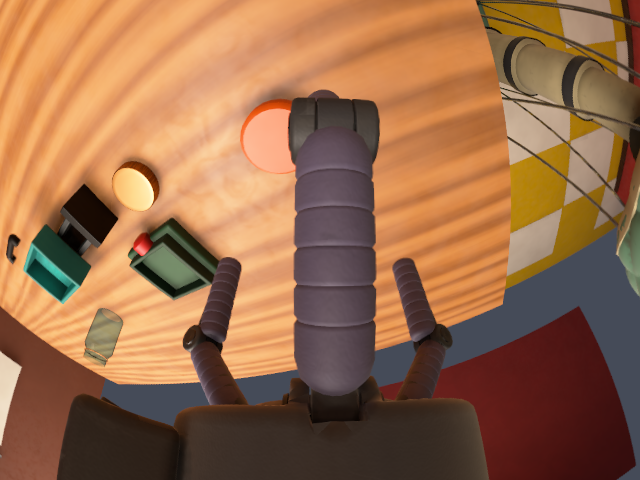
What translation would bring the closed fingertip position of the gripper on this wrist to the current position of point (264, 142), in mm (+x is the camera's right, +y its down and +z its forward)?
(-46, -75, 82)

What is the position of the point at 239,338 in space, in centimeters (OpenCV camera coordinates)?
(-16.3, 20.0, 50.0)

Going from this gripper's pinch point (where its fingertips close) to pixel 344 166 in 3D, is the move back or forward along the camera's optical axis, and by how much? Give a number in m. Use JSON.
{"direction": "back", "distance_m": 0.090}

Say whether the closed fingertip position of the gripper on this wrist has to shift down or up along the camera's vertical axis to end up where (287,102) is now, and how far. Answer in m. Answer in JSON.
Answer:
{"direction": "up", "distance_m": 0.105}

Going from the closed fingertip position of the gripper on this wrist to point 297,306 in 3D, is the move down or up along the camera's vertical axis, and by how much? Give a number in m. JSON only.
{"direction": "down", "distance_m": 0.018}

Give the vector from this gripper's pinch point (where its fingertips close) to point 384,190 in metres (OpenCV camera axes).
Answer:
(0.070, -0.045, 0.146)

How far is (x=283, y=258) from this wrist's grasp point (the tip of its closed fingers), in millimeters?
219

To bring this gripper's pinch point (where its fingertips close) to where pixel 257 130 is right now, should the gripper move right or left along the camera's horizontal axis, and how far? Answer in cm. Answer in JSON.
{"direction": "left", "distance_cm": 5.1}

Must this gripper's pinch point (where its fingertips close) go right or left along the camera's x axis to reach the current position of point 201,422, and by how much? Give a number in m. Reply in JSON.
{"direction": "left", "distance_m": 0.021}

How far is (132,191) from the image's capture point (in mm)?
242

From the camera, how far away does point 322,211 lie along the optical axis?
0.040 meters

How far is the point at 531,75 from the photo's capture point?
352mm

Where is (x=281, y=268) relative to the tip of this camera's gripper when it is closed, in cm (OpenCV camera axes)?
(-5.1, 4.6, 22.5)

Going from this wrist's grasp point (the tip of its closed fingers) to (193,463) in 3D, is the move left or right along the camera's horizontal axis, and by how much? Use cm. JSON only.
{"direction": "left", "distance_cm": 2.1}

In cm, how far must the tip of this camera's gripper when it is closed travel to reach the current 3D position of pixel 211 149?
16.9

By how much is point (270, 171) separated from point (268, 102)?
0.062 m

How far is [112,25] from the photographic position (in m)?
0.132

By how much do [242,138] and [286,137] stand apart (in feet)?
0.125

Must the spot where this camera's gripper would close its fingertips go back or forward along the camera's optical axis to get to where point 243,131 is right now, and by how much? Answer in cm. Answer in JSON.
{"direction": "forward", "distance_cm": 7.5}
